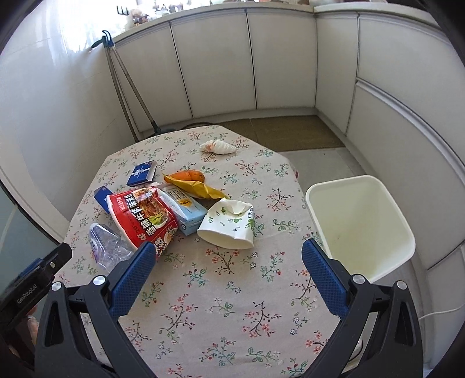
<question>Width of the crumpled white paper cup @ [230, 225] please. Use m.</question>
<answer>0.079 m.</answer>
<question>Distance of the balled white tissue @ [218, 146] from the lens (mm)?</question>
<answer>441 mm.</answer>
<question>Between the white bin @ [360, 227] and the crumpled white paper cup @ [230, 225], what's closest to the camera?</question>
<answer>The crumpled white paper cup.</answer>
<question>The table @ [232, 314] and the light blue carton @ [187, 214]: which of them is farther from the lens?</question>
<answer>The light blue carton.</answer>
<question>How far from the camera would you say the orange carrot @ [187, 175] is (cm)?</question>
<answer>38.5 cm.</answer>
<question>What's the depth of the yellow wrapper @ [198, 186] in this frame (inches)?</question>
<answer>12.0 in.</answer>
